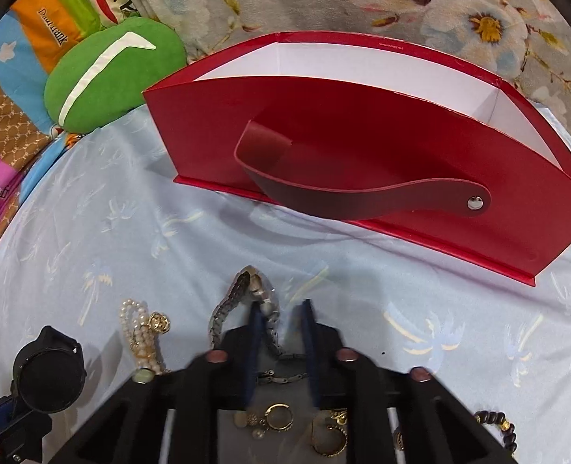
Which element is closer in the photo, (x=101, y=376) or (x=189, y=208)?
(x=101, y=376)

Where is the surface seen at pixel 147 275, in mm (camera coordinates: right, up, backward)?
(-95, -29, -148)

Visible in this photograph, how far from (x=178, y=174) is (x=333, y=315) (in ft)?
0.60

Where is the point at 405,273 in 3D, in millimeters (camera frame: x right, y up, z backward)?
(71, -24, -132)

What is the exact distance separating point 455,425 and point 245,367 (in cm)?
7.2

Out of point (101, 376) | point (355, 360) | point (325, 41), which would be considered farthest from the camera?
point (325, 41)

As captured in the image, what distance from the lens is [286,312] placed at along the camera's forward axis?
126 millimetres

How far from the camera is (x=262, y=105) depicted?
4.67 inches

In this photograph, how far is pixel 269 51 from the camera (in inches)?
10.58

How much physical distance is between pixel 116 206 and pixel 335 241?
0.673ft

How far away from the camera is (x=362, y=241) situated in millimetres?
147

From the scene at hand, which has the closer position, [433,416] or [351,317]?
[433,416]

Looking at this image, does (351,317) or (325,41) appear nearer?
(351,317)

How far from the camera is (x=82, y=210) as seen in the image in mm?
208

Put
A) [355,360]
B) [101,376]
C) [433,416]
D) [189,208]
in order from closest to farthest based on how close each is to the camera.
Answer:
[433,416], [355,360], [101,376], [189,208]

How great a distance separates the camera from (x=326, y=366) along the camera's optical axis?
0.07m

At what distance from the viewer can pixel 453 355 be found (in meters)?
0.10

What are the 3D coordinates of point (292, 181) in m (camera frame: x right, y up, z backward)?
(0.004, 0.032, -0.154)

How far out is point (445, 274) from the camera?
0.13 meters

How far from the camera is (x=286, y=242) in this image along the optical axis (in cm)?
15.2

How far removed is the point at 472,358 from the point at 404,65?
32.5cm

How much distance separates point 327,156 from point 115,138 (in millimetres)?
375

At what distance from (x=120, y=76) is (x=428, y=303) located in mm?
626
